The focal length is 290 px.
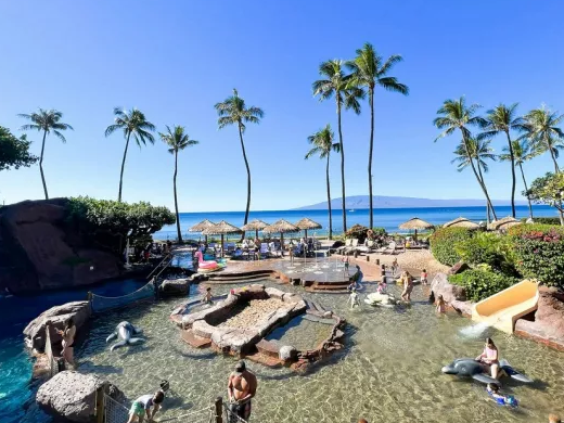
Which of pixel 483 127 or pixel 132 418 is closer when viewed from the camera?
pixel 132 418

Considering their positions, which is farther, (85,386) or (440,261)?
(440,261)

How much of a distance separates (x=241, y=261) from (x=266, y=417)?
17.1m

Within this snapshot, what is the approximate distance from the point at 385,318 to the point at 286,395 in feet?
20.0

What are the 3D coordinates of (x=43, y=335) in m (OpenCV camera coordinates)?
(-7.83, 4.12, 10.21)

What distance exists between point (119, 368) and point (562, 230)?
16384mm

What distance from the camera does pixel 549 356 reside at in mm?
7996

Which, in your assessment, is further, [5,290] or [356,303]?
[5,290]

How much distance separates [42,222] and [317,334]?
65.5ft

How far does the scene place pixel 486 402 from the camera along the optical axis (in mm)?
6181

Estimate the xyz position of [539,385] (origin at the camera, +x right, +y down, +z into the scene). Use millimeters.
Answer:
(6279, 4240, 6696)

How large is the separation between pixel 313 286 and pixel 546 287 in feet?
33.0

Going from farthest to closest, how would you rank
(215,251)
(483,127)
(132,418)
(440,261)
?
(483,127) → (215,251) → (440,261) → (132,418)

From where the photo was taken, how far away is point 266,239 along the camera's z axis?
3123cm

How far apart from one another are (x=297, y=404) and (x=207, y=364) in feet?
10.6

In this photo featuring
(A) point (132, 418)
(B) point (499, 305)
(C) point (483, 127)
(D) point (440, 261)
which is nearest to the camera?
(A) point (132, 418)

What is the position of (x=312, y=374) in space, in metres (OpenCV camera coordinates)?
(0.86, 4.39, 7.80)

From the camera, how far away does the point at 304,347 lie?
9.44 meters

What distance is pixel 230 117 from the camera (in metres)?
33.0

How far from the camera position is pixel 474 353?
8.41 meters

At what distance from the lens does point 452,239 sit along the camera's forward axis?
17830 mm

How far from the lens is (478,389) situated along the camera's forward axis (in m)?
6.66

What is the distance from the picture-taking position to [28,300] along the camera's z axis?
17.2 m
